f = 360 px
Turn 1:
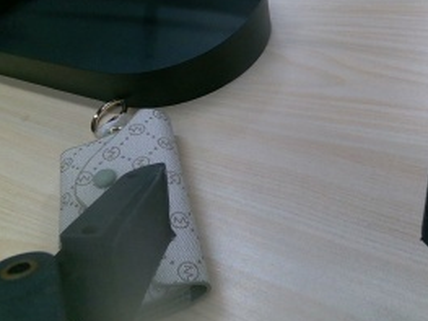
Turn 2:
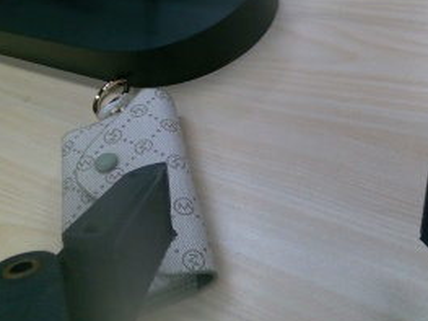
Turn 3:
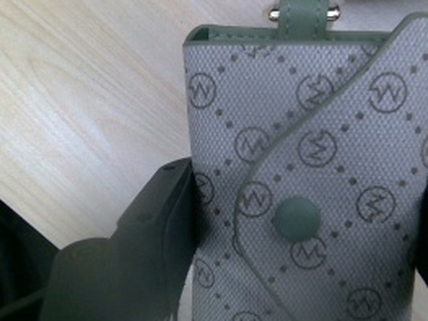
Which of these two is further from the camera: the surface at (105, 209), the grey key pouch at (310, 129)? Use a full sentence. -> Of the surface at (105, 209) and the grey key pouch at (310, 129), the camera is farther from the surface at (105, 209).
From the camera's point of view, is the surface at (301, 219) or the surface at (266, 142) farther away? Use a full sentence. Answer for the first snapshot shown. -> Of the surface at (266, 142) and the surface at (301, 219), the one farther from the camera is the surface at (266, 142).
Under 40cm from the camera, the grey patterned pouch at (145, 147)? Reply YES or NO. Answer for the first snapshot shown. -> YES
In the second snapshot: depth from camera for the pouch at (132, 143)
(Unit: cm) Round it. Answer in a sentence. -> The distance between the camera and the pouch at (132, 143) comes out to 17cm.
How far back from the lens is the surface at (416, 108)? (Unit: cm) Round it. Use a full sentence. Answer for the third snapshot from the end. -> Judging by eye, the surface at (416, 108) is 19cm from the camera.
